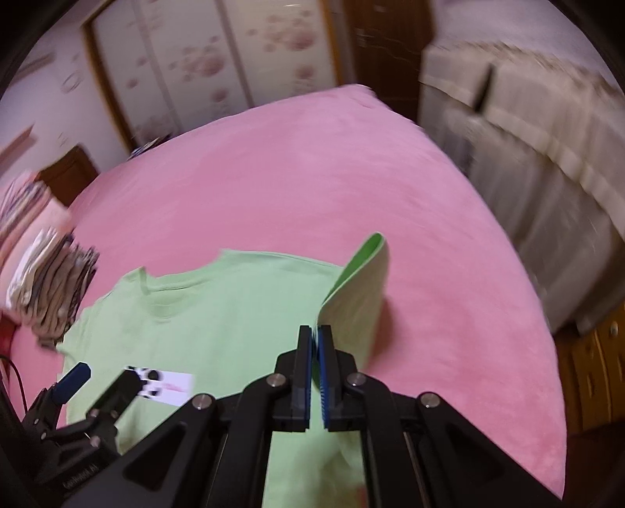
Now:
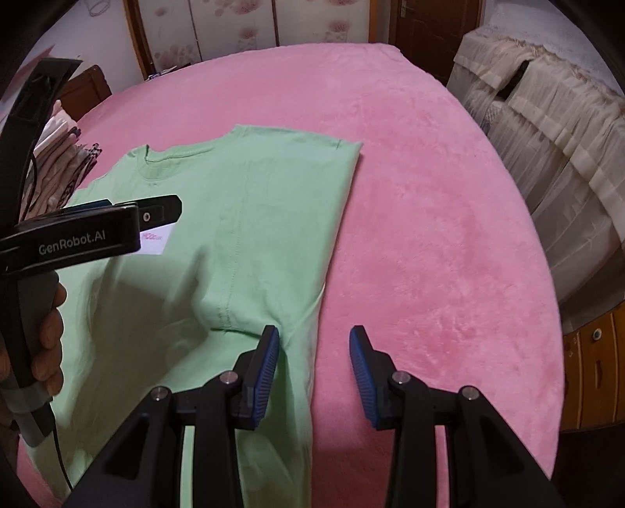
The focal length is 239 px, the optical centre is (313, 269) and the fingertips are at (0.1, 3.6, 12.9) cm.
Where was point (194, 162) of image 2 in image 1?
[194, 299]
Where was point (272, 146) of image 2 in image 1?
[265, 279]
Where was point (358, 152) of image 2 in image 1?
[349, 278]
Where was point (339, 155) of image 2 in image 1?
[332, 284]
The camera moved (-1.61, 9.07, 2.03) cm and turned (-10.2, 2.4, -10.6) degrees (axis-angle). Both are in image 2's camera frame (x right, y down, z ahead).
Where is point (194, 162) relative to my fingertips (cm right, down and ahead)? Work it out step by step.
Same point in image 1: (194, 299)
Lens distortion: too large to triangulate
Depth ≈ 24.0 cm
Right of the camera ≈ -14.3 cm
Down from the camera ≈ -12.8 cm
Offset = (right, down, depth) - fingertips = (-14.3, -12.8, 24.0) - (0.1, 3.6, 12.9) = (-14.4, -16.4, 11.1) cm
Between the fingers? no
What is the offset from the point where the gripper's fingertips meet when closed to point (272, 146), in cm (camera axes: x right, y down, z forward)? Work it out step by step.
Same point in image 1: (265, 279)
Lens distortion: too large to triangulate
Depth ≈ 23.3 cm
Right of the camera ≈ -4.5 cm
Down from the camera ≈ -13.3 cm
Offset = (right, down, depth) - fingertips = (-4.5, -13.3, 23.3) - (0.1, 3.6, 12.9) = (-4.6, -16.9, 10.4) cm
Between the fingers? no
